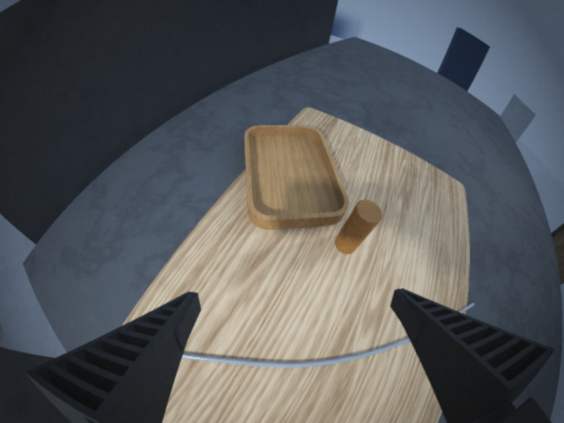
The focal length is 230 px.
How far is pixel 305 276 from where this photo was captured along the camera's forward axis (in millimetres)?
232

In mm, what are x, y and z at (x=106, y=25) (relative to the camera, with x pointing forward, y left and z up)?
(226, 321, 340)

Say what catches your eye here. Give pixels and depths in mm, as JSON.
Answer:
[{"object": "tray", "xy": [292, 178], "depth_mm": 303}, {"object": "cylinder", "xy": [358, 226], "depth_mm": 205}]

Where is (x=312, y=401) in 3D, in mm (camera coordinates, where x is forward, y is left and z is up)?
(160, -28, -177)

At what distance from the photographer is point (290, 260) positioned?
241 mm

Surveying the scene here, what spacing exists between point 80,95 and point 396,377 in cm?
64.0

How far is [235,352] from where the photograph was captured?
7.13 inches

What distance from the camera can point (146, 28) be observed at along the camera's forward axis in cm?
30.6

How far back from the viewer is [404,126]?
0.439 m

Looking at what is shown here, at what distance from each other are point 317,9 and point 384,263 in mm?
1188

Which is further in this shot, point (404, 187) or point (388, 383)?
point (404, 187)

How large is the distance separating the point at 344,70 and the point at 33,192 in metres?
0.846

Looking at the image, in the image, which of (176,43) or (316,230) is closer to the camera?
(316,230)

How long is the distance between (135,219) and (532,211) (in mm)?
904

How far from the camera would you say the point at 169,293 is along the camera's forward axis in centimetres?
20.4

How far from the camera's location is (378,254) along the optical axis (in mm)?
255

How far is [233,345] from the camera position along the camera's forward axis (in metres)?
0.185

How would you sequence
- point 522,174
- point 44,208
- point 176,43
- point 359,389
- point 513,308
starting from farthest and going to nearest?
point 522,174 → point 176,43 → point 44,208 → point 513,308 → point 359,389
